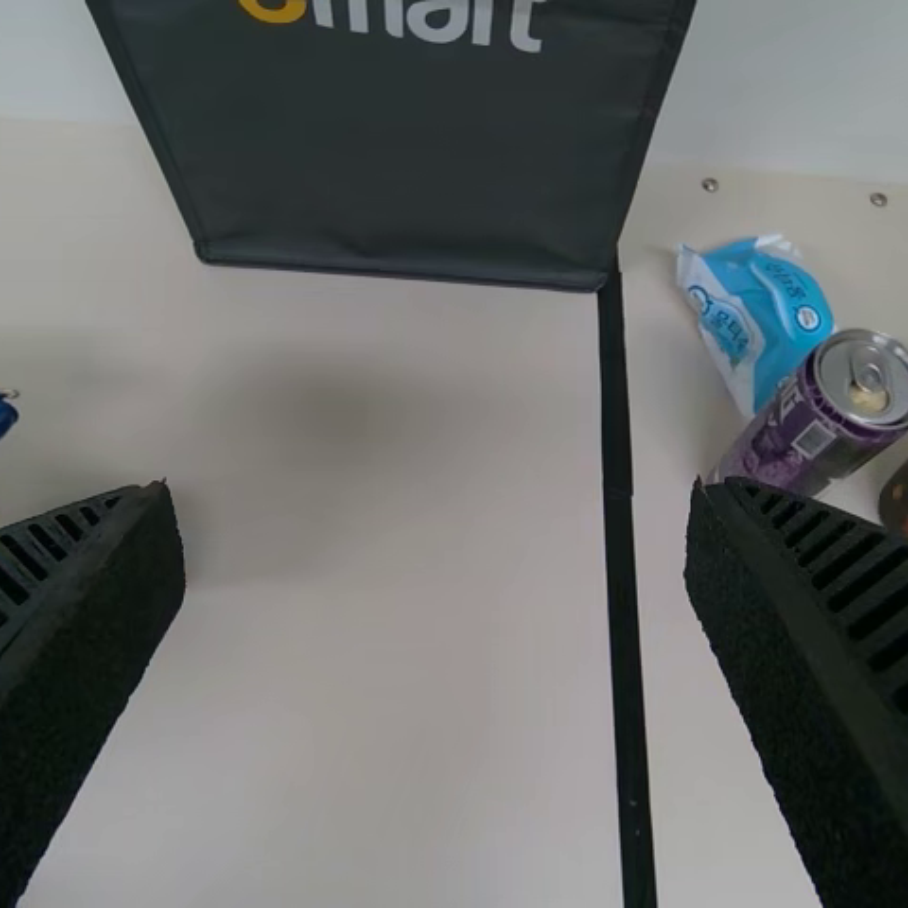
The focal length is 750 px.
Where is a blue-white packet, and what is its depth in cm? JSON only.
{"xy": [765, 313], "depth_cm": 47.0}
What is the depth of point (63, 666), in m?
0.079
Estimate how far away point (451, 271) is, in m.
0.518
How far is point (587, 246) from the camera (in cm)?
49.6
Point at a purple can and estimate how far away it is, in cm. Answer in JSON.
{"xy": [854, 398], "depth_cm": 33.9}
